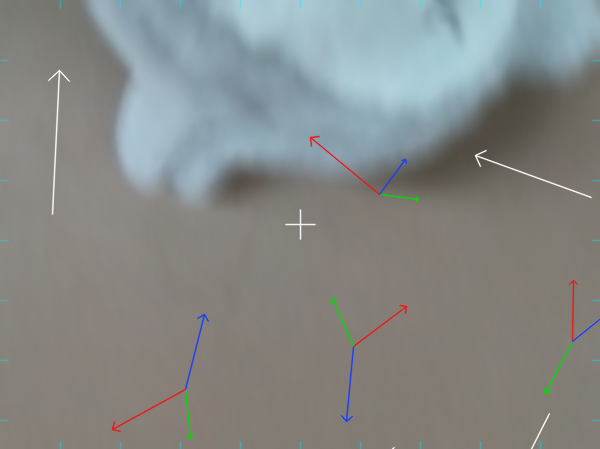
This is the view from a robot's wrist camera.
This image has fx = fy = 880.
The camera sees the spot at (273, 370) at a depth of 207 mm.
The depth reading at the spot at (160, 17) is 143 mm.
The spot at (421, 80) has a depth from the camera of 152 mm.
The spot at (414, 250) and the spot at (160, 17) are 84 mm apart.
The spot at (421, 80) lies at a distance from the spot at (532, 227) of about 58 mm.
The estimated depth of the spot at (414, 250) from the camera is 200 mm.
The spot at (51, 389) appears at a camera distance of 220 mm.
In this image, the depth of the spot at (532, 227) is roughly 194 mm.
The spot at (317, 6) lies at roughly 141 mm from the camera.
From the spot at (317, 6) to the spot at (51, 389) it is 128 mm.
